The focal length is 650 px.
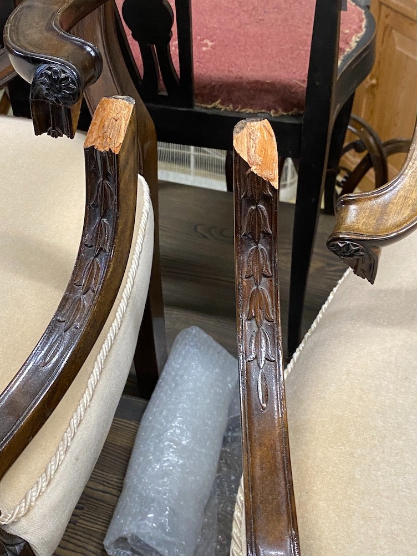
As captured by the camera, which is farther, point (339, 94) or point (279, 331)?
point (339, 94)

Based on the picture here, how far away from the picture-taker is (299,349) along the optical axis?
567 mm

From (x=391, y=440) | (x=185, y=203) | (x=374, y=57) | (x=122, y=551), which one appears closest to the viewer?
(x=391, y=440)

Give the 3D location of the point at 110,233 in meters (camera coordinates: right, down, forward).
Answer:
(-0.08, -0.04, 0.53)

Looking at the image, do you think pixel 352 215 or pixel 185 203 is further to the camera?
pixel 185 203

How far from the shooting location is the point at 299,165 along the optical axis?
0.94 m

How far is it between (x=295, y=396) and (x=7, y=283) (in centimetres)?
27

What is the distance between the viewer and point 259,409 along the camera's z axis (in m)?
0.45

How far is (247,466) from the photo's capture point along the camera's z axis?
436mm

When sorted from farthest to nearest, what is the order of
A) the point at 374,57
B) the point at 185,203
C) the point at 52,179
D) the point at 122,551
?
the point at 185,203, the point at 374,57, the point at 122,551, the point at 52,179

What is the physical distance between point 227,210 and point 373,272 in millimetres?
1040

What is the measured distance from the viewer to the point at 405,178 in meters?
0.49

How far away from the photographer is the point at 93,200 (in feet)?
1.73

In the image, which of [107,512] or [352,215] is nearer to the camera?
[352,215]

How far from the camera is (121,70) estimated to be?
0.74m

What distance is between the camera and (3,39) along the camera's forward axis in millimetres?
584

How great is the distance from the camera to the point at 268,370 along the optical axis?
466mm

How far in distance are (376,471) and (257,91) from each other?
2.06 ft

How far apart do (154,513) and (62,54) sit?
615mm

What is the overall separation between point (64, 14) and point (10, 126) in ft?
0.95

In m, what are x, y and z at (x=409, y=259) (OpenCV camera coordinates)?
(0.19, -0.02, 0.62)

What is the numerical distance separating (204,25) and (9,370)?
76cm

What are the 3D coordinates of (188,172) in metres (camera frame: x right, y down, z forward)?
(-0.06, -0.34, 2.06)
